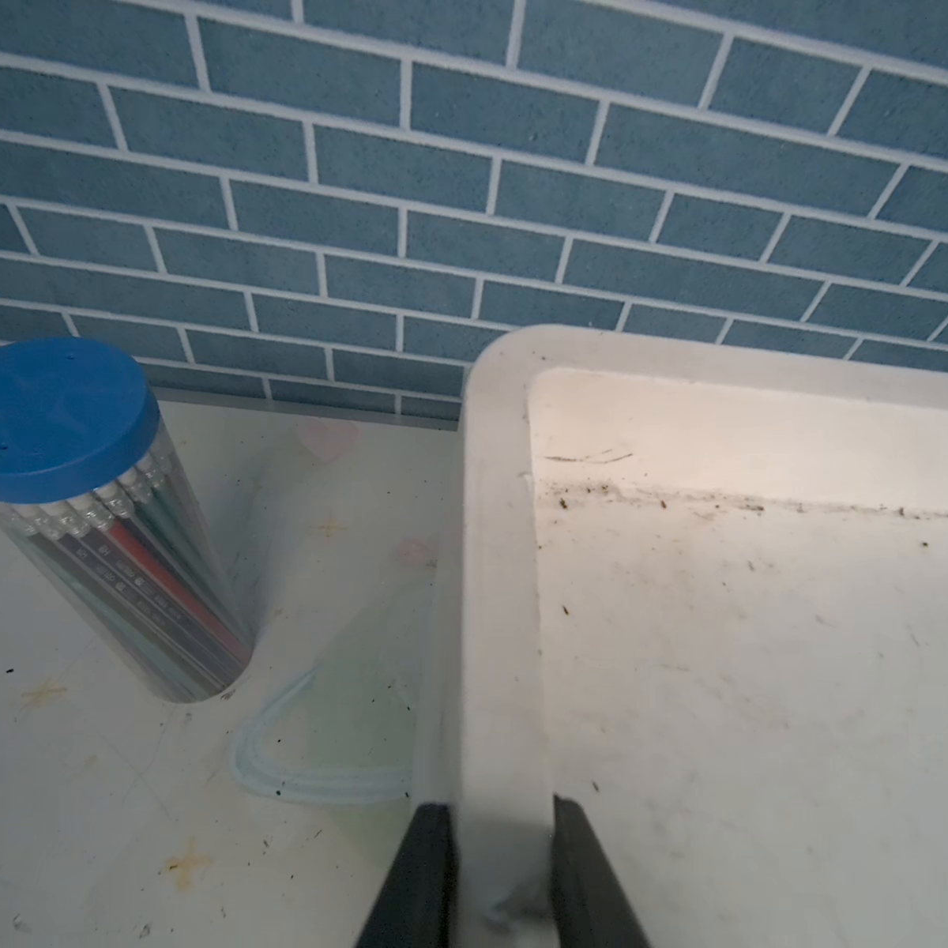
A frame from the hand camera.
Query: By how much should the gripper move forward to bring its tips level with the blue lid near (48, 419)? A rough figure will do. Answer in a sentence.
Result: The blue lid near (48, 419) lies ahead of the gripper tips, along the gripper axis, by 12 centimetres.
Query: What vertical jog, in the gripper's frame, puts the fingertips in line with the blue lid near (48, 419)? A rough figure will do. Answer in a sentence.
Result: The gripper's vertical error to the blue lid near (48, 419), expressed in its own frame, is 3 centimetres up.
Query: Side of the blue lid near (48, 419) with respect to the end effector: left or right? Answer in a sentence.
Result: In this image, the blue lid near (48, 419) sits on the gripper's left.
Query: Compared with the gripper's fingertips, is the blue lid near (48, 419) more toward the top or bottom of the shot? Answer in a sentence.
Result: The blue lid near (48, 419) is nearer the top of the shot than the gripper's fingertips.
